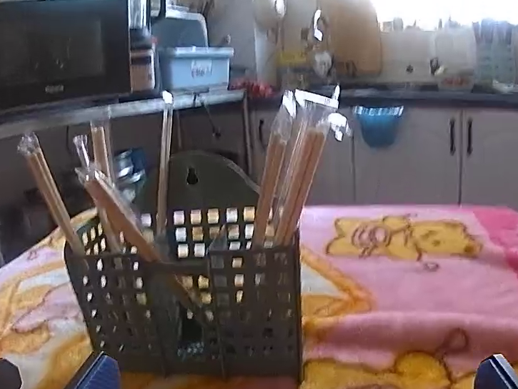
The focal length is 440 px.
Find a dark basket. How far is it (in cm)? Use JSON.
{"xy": [243, 327], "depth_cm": 30.9}
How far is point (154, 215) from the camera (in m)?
0.36
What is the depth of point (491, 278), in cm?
45.2
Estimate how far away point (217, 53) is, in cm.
155.3
